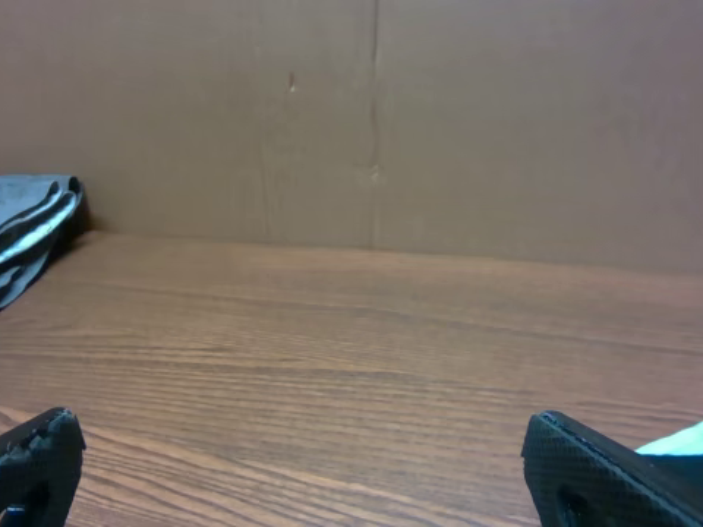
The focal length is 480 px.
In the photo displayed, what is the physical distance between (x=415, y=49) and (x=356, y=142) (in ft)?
0.400

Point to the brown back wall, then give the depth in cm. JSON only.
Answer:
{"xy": [425, 119], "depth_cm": 55.7}

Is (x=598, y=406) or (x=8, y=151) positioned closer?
(x=598, y=406)

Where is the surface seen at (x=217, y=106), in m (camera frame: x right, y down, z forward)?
(-0.173, -0.203, 0.596)

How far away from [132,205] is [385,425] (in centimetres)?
53.3

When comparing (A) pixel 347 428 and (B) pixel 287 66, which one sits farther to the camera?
(B) pixel 287 66

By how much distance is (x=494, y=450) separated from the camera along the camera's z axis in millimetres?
335

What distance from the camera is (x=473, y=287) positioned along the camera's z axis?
0.546 metres

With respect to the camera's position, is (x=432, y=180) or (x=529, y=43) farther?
(x=432, y=180)

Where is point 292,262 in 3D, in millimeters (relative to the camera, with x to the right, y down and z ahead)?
(-78, -1, 611)

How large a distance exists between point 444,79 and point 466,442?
1.253ft

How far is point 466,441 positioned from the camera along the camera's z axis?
1.120 ft

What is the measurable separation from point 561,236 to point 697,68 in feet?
0.666

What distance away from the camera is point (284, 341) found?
449 millimetres

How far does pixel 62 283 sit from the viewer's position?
1.848ft

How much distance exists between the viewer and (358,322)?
48.2cm

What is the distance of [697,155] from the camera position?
20.61 inches

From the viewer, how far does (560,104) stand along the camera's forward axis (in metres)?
0.525
